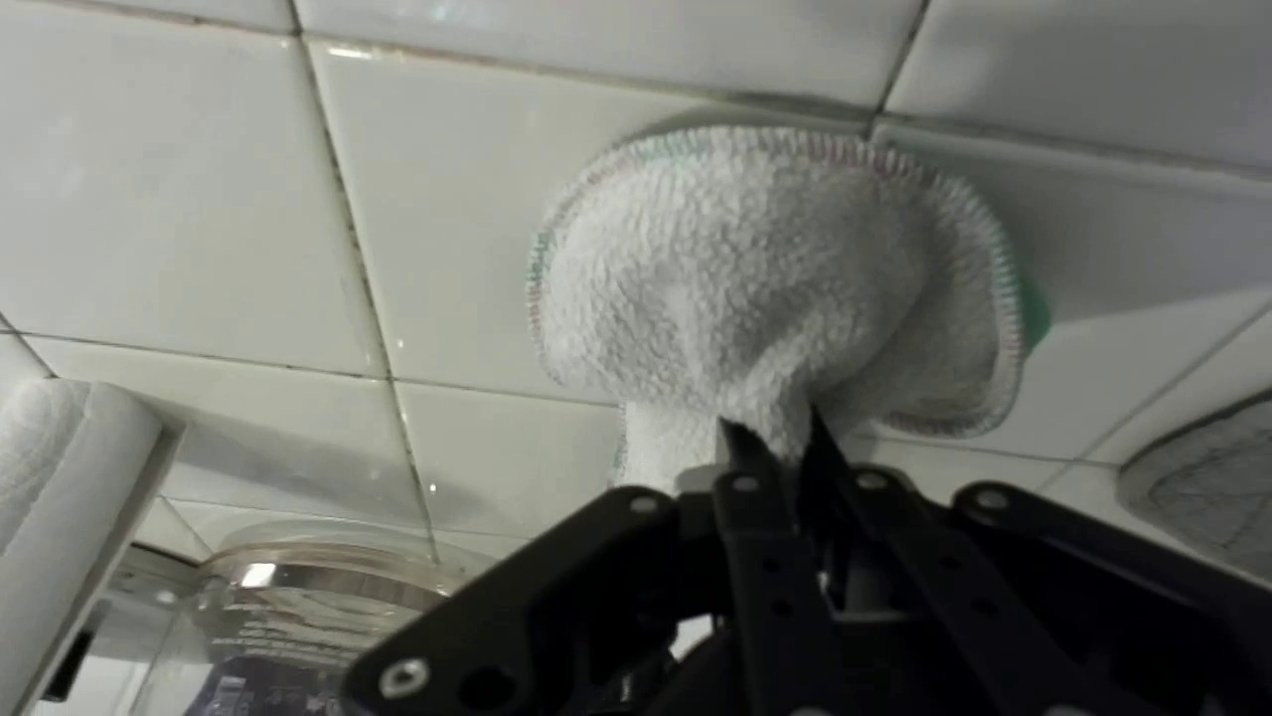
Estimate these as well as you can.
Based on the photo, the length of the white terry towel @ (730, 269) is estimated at 103 mm.
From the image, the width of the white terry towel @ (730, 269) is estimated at 62 mm.
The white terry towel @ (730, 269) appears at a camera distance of 138 mm.
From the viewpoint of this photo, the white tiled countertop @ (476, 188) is 163 mm away.
